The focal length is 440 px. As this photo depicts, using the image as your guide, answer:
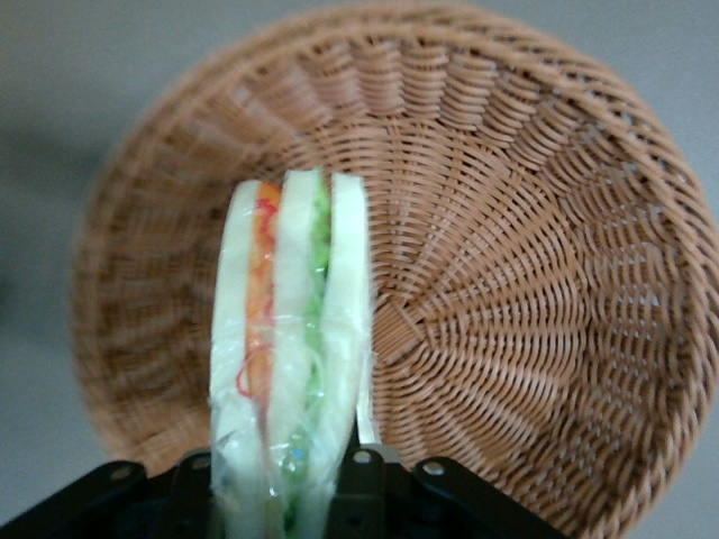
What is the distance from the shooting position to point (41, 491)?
0.280 metres

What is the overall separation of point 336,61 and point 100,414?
196 millimetres

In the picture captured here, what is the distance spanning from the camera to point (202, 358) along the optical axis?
0.244 metres

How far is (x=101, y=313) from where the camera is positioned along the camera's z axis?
0.201 meters

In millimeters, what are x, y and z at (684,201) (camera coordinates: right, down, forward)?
(129, -30, 174)

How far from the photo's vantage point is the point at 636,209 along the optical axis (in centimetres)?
18.6

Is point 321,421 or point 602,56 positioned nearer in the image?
point 321,421

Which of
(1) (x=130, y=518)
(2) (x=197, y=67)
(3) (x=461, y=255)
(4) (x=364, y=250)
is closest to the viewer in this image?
(1) (x=130, y=518)

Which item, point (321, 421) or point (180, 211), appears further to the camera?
point (180, 211)

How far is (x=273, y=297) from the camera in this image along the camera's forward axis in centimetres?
12.6

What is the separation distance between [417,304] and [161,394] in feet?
0.473

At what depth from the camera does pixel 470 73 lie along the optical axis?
177 millimetres

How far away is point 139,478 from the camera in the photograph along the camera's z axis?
4.04 inches

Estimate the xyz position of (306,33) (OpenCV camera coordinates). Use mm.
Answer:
(-22, -93, 167)

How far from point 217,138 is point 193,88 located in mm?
26

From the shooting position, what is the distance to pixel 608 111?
16.7cm

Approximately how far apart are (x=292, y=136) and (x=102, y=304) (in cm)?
11.9

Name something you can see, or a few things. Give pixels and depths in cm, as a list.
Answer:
- sandwich (294, 359): 11.6 cm
- basket (539, 258): 22.2 cm
